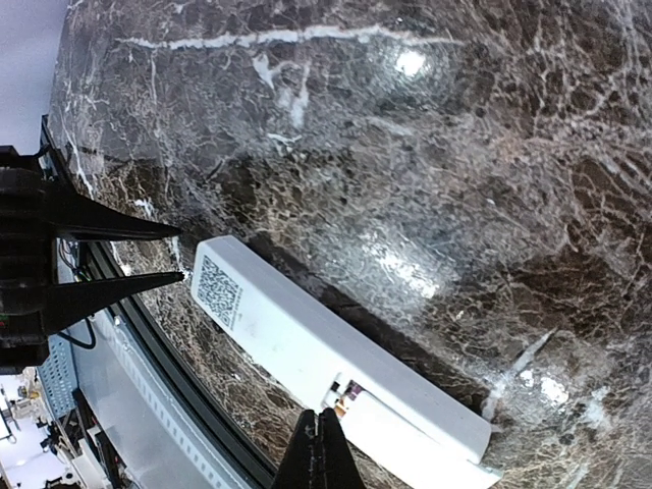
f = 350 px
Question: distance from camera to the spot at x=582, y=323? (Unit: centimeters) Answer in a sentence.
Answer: The spot at x=582, y=323 sits about 8.6 centimeters away.

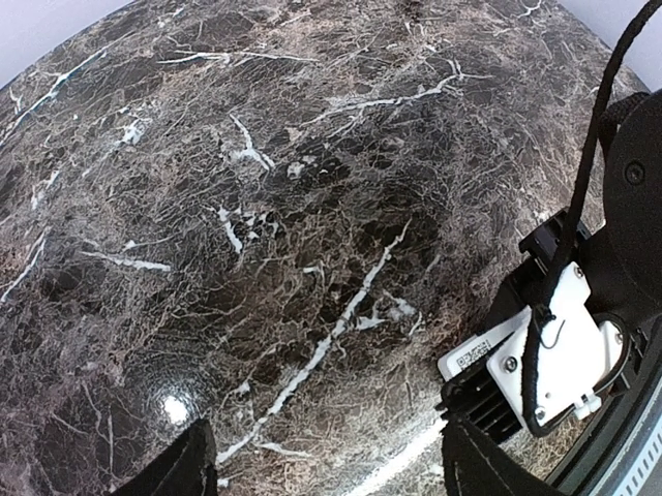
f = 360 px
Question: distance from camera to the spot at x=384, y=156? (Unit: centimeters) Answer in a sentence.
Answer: The spot at x=384, y=156 sits about 28.7 centimeters away.

